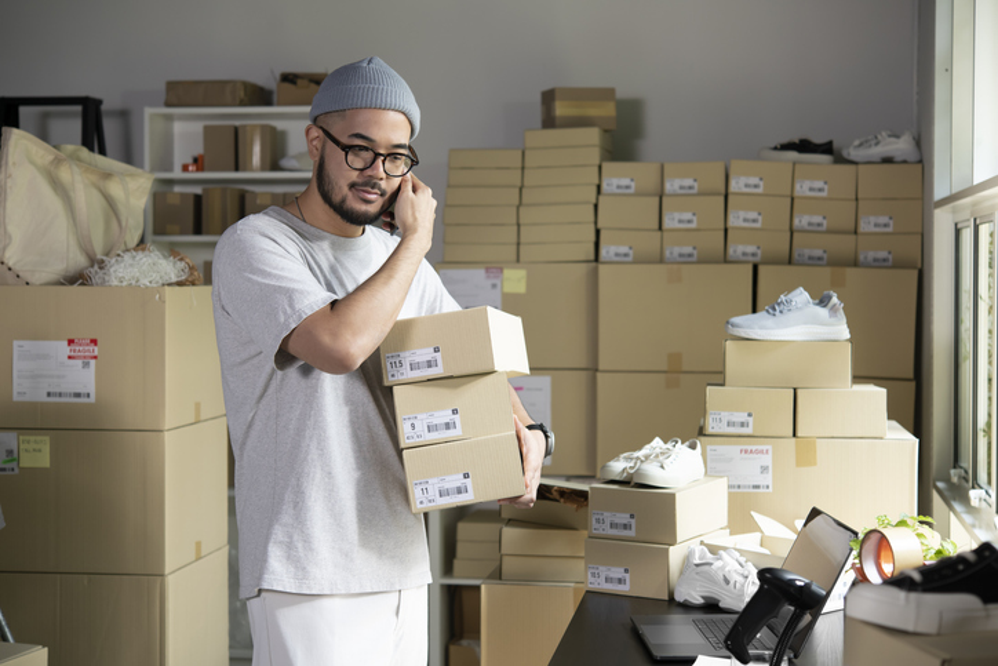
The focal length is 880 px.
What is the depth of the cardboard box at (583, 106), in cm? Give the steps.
Endpoints: (541, 108), (616, 108)
Physical size ≈ 27.7 cm
Size in pixels = 616 - 541 = 75 px
Depth = focal length * physical size / size in pixels = 880 * 27.7 / 75 = 325.0 cm
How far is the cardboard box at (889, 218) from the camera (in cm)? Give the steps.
Endpoints: (857, 216), (922, 216)
Physical size ≈ 22.0 cm
Size in pixels = 922 - 857 = 65 px
Depth = focal length * physical size / size in pixels = 880 * 22.0 / 65 = 297.8 cm
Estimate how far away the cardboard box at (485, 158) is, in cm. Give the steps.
Endpoints: (448, 158), (522, 158)
Physical size ≈ 27.2 cm
Size in pixels = 522 - 448 = 74 px
Depth = focal length * physical size / size in pixels = 880 * 27.2 / 74 = 323.5 cm
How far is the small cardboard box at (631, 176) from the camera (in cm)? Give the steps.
Endpoints: (601, 178), (662, 178)
Physical size ≈ 21.9 cm
Size in pixels = 662 - 601 = 61 px
Depth = focal length * physical size / size in pixels = 880 * 21.9 / 61 = 315.9 cm
